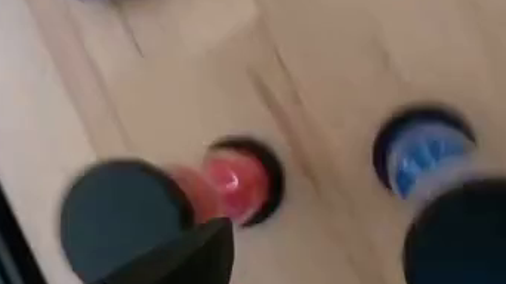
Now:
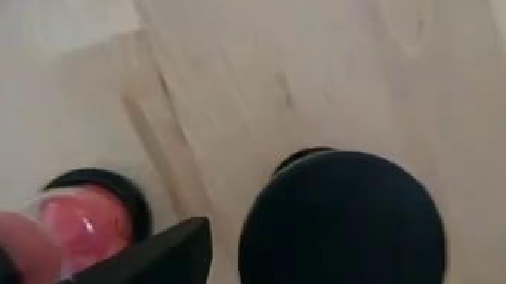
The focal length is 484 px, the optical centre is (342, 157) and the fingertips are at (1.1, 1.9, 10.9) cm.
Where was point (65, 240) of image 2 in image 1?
[220, 190]
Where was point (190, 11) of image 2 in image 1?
out of view
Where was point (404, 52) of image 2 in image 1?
[491, 6]
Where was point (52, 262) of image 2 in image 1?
[211, 206]
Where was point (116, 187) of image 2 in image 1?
[253, 147]
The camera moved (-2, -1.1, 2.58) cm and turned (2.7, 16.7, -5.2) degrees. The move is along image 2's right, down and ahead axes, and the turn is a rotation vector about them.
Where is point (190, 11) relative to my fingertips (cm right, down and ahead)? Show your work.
In image 1: out of view, so can't triangulate
Depth by eye ≈ 19.6 cm
Right of the camera = (x − centre x) × depth / focal length = (190 − 342) × 19.6 / 484 = -6.2 cm
Down from the camera = (y − centre y) × depth / focal length = (11 − 157) × 19.6 / 484 = -5.9 cm
Offset = (right, down, depth) − fingertips = (-6.2, -5.9, 19.6) − (1.1, 1.9, 10.9) = (-7.3, -7.8, 8.7) cm
Between the fingers? no
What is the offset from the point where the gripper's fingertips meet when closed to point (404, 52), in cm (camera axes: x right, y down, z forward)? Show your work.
In image 1: (491, 6)
Lens distortion: small
With the camera's turn undone = (491, 6) rotated by (-2.7, -16.7, 5.2) degrees = (356, 44)
Shift in x = 356 − 404 = -48 px
Pixels from centre = 356 − 342 = 14 px
Depth = (focal length × move right − pixels from centre × move ahead) / shift = (484 × (-2) − 14 × 2.58) / (-48) = (-968 − 36.12) / (-48) = -1004.12 / (-48) = 20.9 cm
Right of the camera = (x − centre x) × depth / focal length = (404 − 342) × 20.9 / 484 = 2.7 cm
Down from the camera = (y − centre y) × depth / focal length = (52 − 157) × 20.9 / 484 = -4.5 cm
Offset = (right, down, depth) − fingertips = (2.7, -4.5, 20.9) − (1.1, 1.9, 10.9) = (1.6, -6.4, 10.0) cm
Between the fingers? no
